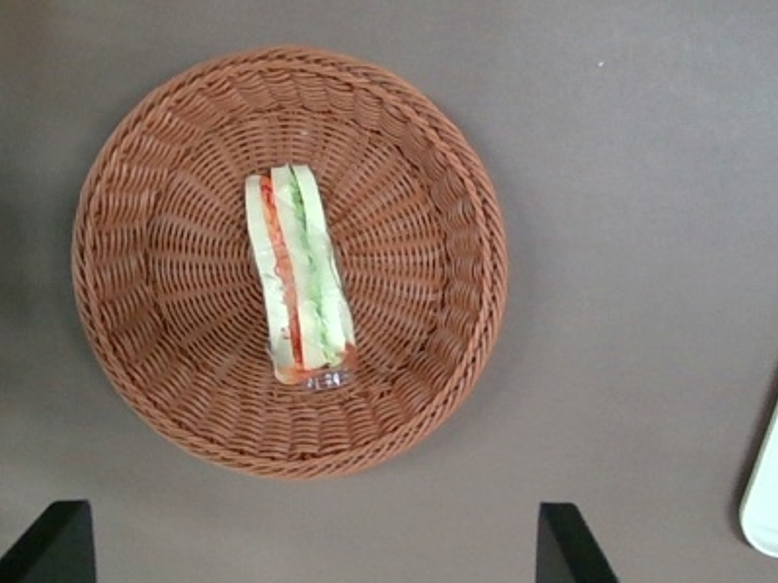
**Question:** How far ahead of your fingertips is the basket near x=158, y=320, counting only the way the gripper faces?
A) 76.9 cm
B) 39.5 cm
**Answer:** B

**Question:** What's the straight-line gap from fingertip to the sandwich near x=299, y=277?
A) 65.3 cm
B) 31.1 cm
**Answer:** B

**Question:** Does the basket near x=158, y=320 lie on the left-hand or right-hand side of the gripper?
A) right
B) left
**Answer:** B

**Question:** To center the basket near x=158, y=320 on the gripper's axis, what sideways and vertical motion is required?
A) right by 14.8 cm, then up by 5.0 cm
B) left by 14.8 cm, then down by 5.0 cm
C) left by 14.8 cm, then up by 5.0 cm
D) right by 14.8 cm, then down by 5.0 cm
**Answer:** B

